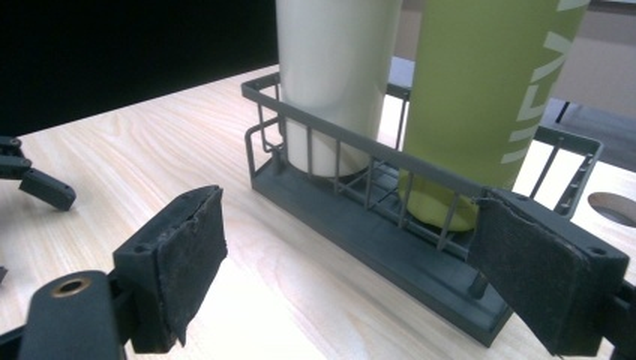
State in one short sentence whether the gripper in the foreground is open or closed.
The gripper is open.
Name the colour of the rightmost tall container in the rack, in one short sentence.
It is green.
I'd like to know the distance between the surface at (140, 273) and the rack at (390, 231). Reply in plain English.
The surface at (140, 273) and the rack at (390, 231) sit about 20.4 cm from each other.
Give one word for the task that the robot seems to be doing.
Grasping
